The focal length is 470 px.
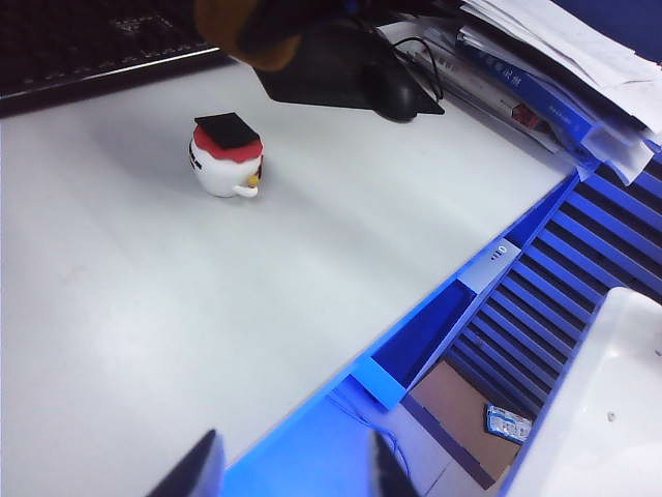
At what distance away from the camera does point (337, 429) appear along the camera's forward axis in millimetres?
1125

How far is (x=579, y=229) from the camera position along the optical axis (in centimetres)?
97.3

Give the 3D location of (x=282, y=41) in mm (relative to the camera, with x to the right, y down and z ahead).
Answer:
(-35, -127, 288)

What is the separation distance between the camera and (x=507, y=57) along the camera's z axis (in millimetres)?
627

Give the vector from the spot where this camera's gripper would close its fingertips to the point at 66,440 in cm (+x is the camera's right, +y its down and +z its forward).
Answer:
(-11.6, 5.0, 12.2)

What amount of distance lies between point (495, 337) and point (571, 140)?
0.718m

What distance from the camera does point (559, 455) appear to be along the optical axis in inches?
10.90

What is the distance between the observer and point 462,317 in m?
0.973

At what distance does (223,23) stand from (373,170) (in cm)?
21.9

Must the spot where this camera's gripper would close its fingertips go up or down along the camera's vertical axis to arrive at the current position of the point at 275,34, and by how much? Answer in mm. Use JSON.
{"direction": "up", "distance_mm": 166}

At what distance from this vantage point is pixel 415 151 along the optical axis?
53.1cm

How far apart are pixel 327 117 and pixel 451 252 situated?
0.218m

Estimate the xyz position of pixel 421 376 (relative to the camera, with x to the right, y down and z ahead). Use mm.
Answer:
(204, 316, 1175)

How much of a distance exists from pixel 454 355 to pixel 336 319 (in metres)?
1.088

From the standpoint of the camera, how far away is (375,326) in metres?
0.323

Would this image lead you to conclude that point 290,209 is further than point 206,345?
Yes

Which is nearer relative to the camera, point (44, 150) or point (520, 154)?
point (44, 150)

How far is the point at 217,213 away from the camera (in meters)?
0.356

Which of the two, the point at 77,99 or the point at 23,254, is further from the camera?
the point at 77,99

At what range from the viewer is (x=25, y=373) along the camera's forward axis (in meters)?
0.233

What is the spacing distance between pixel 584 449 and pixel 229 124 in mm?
321

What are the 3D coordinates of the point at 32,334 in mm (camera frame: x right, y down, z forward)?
(-161, 45, 247)

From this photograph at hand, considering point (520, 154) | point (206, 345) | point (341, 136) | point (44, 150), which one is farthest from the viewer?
point (520, 154)

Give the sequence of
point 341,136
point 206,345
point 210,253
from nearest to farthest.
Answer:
point 206,345, point 210,253, point 341,136

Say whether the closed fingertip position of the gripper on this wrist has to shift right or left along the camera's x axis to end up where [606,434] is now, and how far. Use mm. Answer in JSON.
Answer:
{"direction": "right", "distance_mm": 178}

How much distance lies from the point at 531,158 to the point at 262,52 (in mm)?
432

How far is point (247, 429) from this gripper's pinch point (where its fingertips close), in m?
0.166
